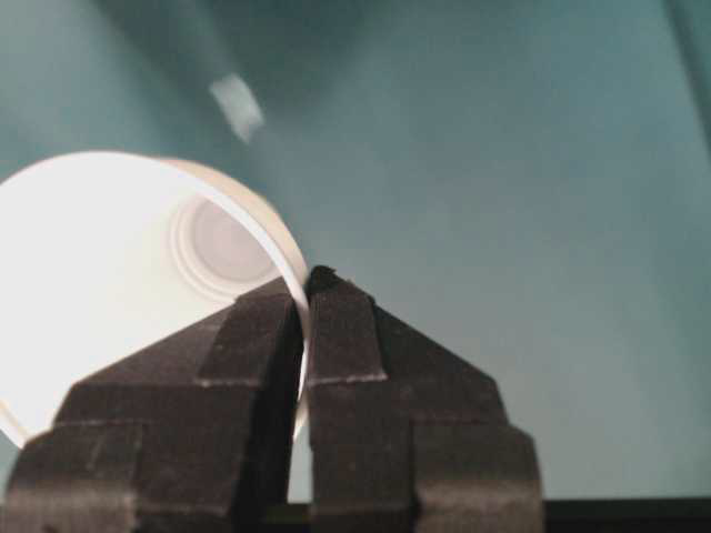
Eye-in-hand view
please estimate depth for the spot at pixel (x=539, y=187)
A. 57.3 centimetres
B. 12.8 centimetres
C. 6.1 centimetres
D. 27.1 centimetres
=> D
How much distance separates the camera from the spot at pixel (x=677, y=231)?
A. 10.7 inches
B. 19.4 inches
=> A
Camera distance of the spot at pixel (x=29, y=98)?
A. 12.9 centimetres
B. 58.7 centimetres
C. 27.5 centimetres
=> C
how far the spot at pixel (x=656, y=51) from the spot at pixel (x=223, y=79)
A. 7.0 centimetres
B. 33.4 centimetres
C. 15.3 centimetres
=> C
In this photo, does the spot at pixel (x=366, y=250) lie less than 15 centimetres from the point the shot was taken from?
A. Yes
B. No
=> B
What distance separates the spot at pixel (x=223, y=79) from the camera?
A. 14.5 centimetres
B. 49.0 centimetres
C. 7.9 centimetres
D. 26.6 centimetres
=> D
